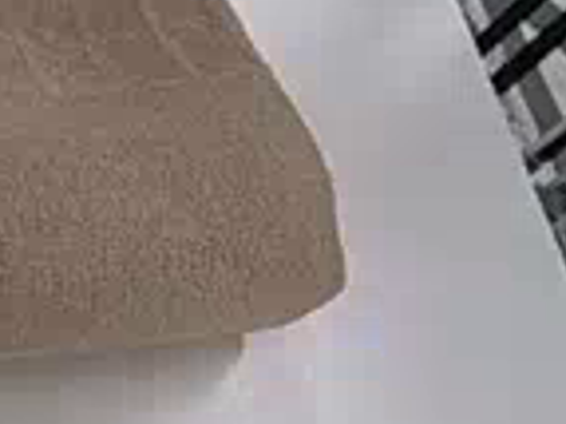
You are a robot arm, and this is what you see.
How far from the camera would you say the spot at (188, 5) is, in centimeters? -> around 37 centimeters
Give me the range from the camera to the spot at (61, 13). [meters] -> around 0.34 meters
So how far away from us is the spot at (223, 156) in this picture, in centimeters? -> around 32 centimeters
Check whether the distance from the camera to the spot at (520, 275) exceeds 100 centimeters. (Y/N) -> N
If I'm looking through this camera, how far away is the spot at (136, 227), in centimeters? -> around 27 centimeters
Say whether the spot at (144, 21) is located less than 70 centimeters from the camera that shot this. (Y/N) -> Y
